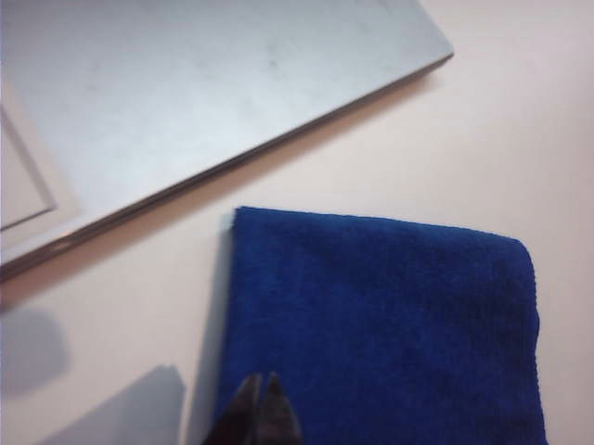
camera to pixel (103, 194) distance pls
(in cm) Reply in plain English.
Close to 15.8 centimeters.
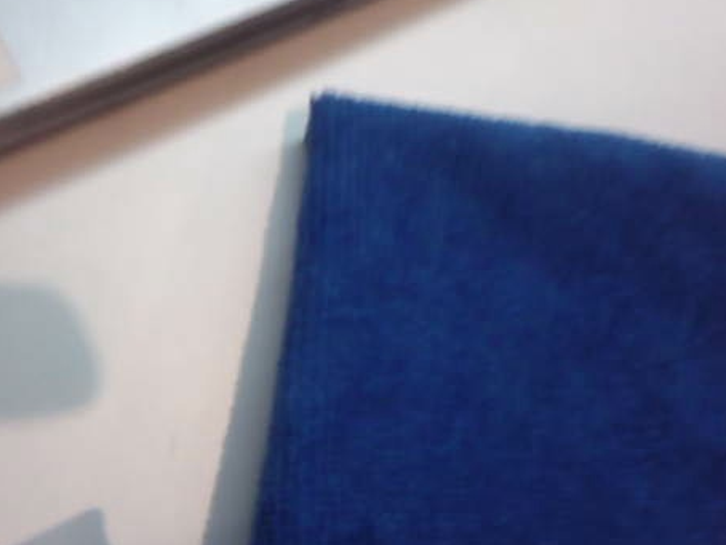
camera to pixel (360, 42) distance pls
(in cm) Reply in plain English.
Close to 17.6 centimeters.
